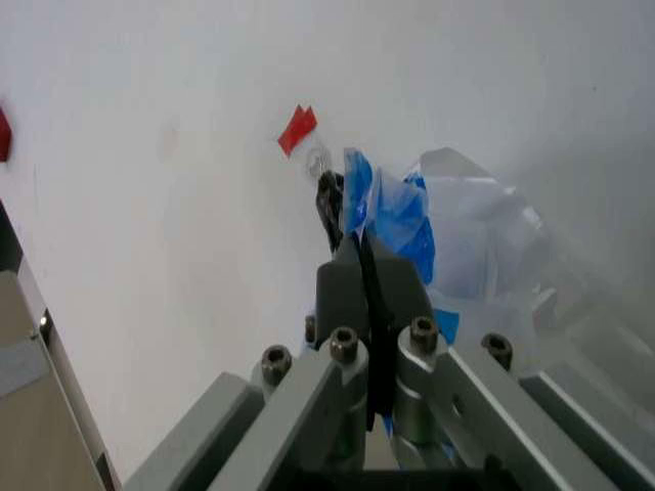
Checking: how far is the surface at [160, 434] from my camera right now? About 68.4 centimeters
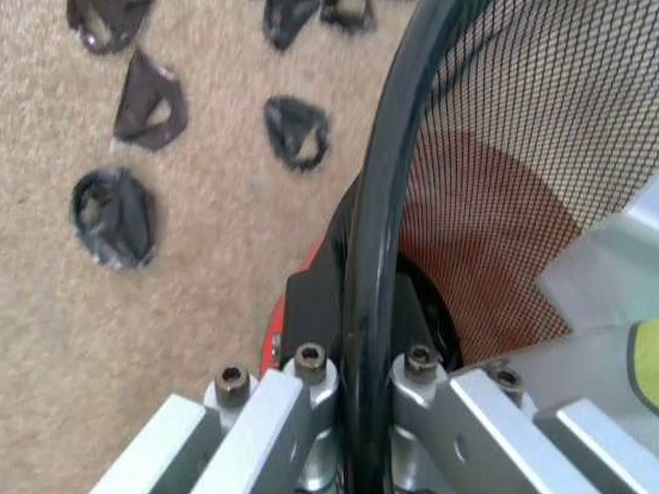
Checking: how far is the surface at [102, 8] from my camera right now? About 33.8 centimeters
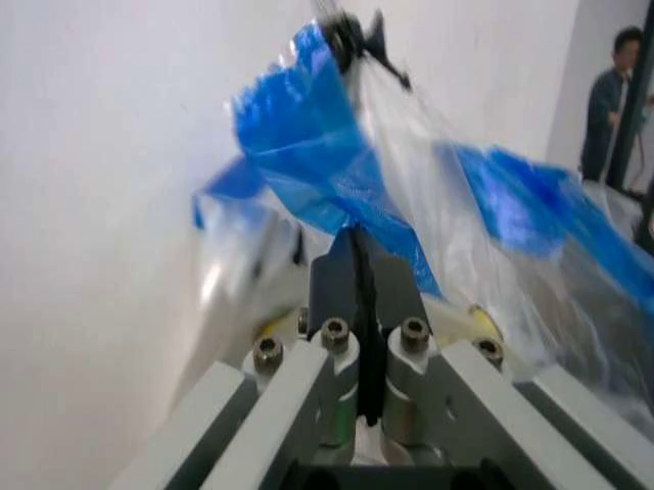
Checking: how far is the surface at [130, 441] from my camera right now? About 34.5 centimeters
